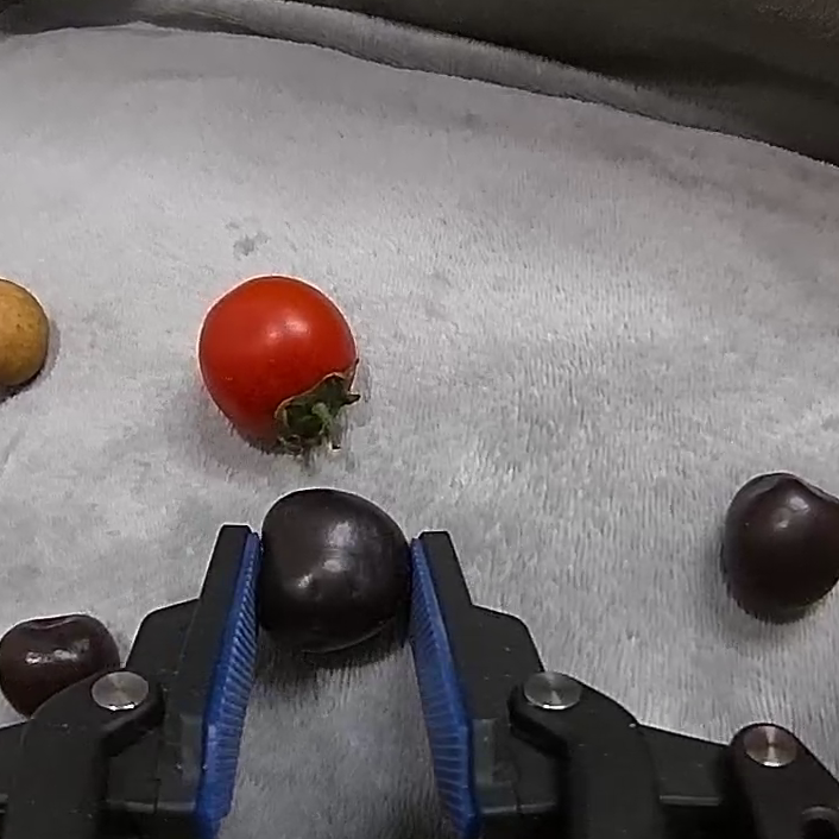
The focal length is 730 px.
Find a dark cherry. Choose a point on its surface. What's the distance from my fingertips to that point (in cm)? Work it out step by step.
Where the fingertips would meet: at (330, 568), depth ≈ 12.9 cm
Dark cherry: at (335, 586), depth ≈ 11.2 cm
Forward = object depth - fingertip depth = 11.2 - 12.9 = -1.7 cm
Right of the fingertips ≈ 0.1 cm
Down from the fingertips ≈ -0.2 cm
Distance = √(forward² + right² + down²) = √((-1.7)² + 0.1² + (-0.2)²) = 1.7 cm
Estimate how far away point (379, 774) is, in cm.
10.9
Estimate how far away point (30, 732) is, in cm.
7.0
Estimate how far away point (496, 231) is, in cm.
17.4
